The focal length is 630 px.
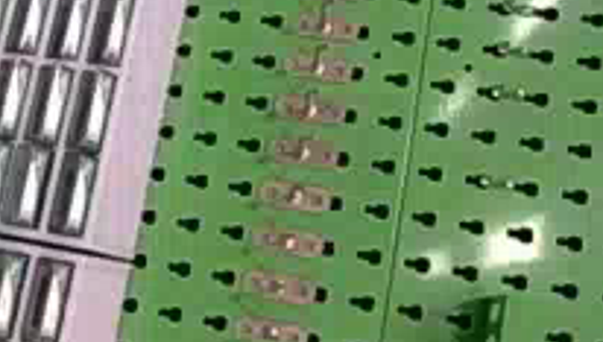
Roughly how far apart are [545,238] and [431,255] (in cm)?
11.8

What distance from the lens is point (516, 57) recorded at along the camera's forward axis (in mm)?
733

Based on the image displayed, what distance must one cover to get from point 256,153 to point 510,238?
0.29 m

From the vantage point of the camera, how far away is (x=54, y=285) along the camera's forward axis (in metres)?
0.52

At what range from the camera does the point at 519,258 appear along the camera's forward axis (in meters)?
0.69

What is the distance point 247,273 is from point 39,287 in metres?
0.23

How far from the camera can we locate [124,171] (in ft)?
2.00

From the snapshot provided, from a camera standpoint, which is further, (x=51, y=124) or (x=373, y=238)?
(x=373, y=238)

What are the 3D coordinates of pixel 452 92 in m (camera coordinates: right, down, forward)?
(0.166, -0.088, 0.741)

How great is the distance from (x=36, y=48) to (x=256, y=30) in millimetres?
261

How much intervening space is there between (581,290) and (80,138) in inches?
20.59

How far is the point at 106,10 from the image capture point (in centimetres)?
58.5

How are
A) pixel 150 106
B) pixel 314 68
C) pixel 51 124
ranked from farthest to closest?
pixel 314 68, pixel 150 106, pixel 51 124

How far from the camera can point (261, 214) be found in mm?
697

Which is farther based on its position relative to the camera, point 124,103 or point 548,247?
point 548,247

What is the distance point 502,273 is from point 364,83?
9.88 inches

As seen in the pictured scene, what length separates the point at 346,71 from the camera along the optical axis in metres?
0.73

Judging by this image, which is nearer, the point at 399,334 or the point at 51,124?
the point at 51,124

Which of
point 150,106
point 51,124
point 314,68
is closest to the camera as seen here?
point 51,124

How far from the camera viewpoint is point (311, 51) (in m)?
0.74

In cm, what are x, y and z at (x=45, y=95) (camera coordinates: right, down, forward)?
(-24.0, -7.2, 56.9)

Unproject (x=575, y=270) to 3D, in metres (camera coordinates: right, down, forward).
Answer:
(0.278, 0.103, 0.687)

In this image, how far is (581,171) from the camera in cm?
70.8
